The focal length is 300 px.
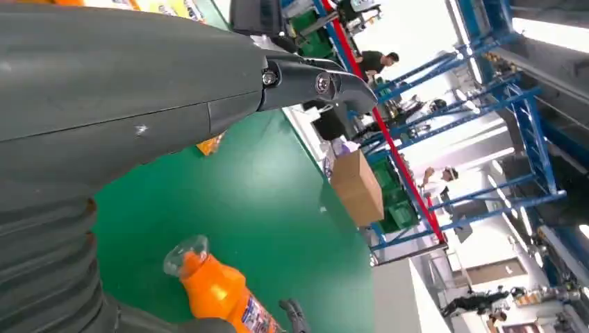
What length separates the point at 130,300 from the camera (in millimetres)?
332

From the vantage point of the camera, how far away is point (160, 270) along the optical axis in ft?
1.240
